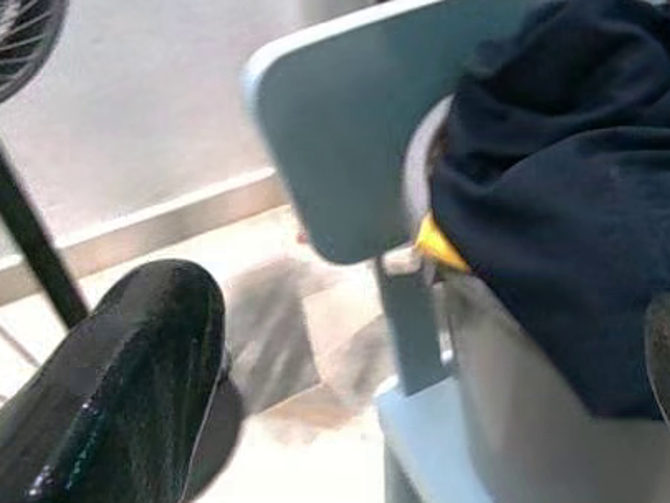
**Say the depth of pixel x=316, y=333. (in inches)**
around 44.8 in

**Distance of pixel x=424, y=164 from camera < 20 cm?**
no

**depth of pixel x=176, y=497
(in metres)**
around 0.087 m

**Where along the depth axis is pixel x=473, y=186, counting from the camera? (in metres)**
around 0.356 m

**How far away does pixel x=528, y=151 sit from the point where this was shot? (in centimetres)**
around 38.0 cm

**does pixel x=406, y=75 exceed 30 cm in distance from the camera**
yes

